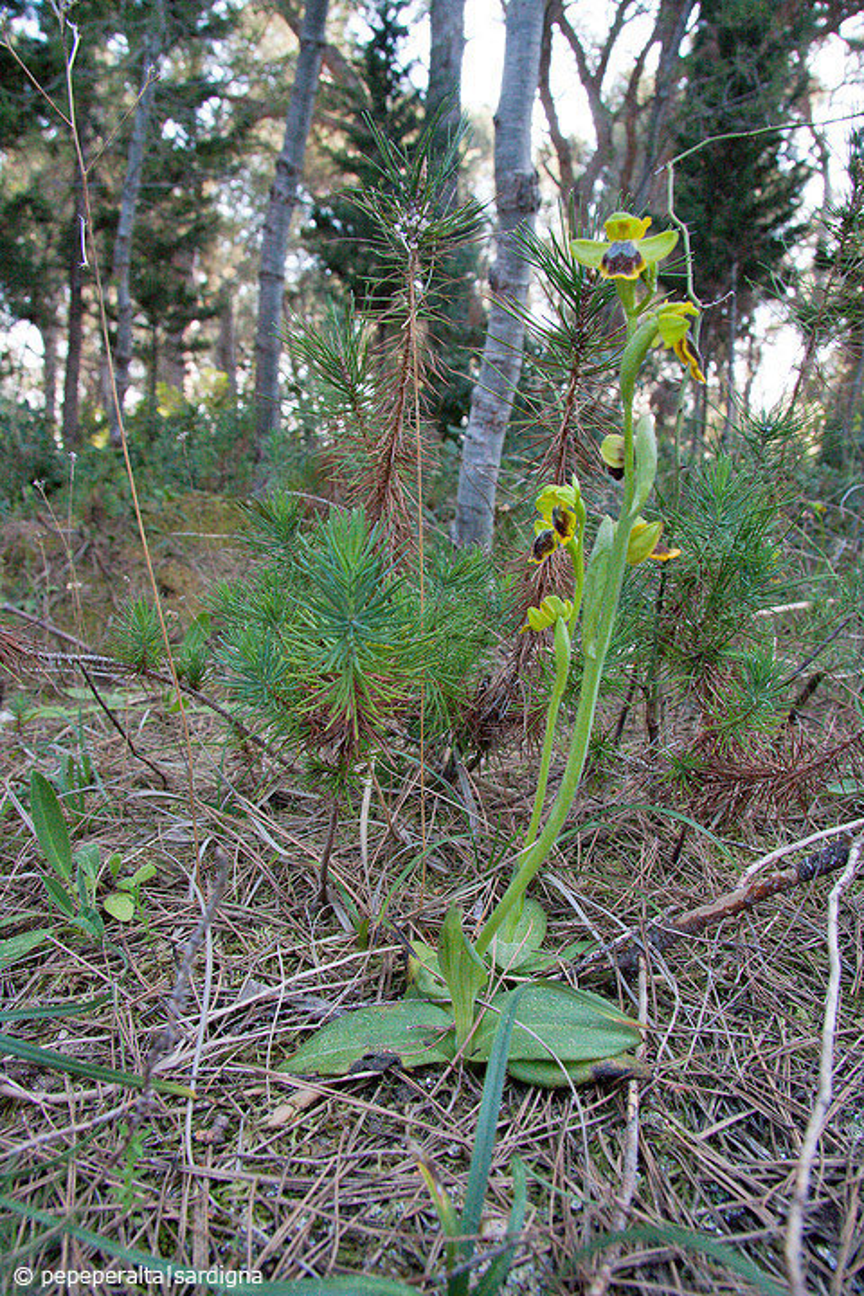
How far is the fallen twig at pixel column 715, row 909 from me, looking through this camera?
1) 0.25 m
2) 0.17 m
Answer:
1)
From this vantage point, how far off is the thin dry stalk at pixel column 627, row 1160?
1) 0.38 m
2) 0.74 m
3) 0.19 m
4) 1.44 m
Answer:
3)
Is the point at column 123, row 945 or the orchid plant at pixel column 566, row 616 the nearer one?
1) the point at column 123, row 945
2) the orchid plant at pixel column 566, row 616
Answer:
2)
Estimate the camera's range to the rosette of leaves at pixel column 474, row 1017.
1) 0.45 m
2) 0.06 m
3) 0.22 m
4) 0.11 m
Answer:
3)
Could you estimate how far the point at column 571, row 1023 is from the camera?
1) 0.22 m
2) 0.46 m
Answer:
1)
Give the depth of the point at column 508, row 962 relative to the camera.
1) 0.13 m
2) 0.24 m
Answer:
2)
